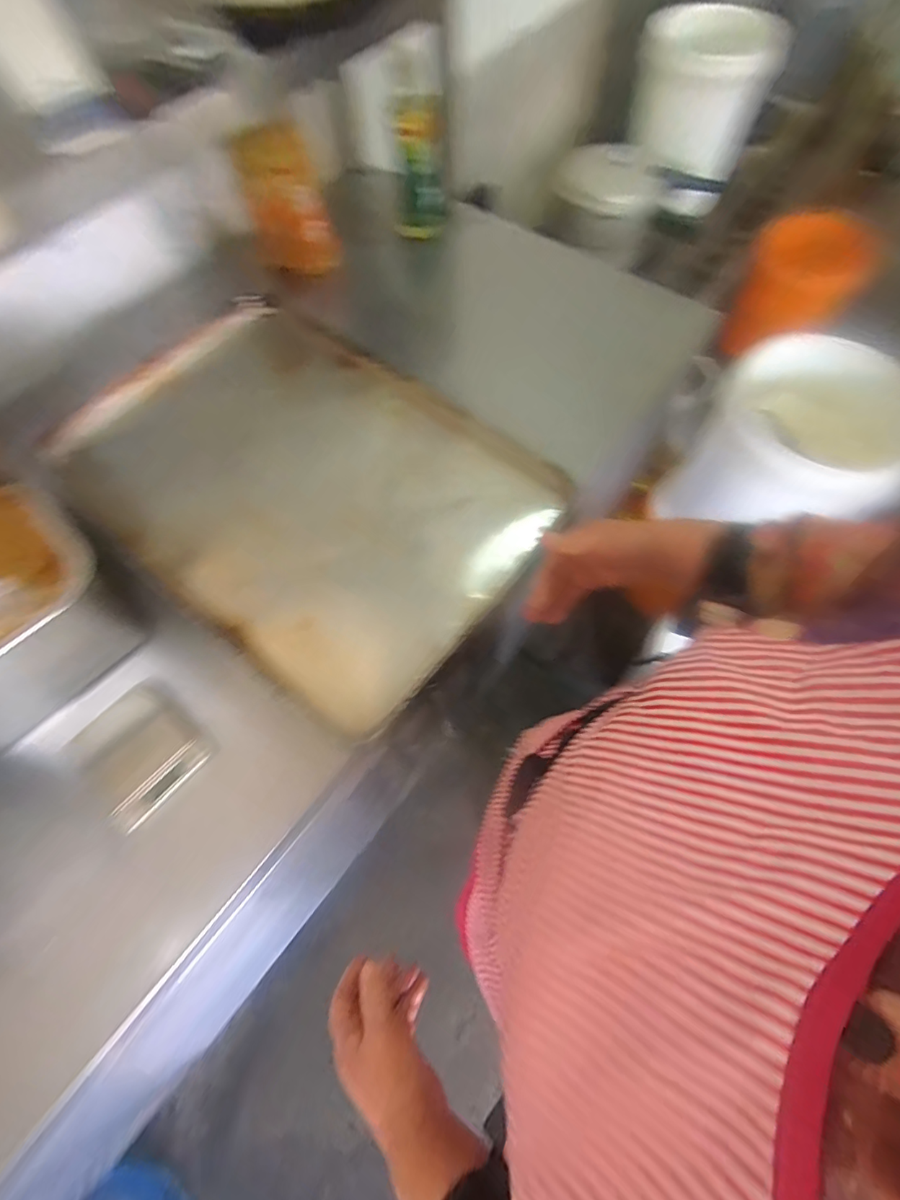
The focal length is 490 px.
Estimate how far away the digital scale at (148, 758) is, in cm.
53.6
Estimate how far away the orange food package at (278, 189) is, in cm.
77.6
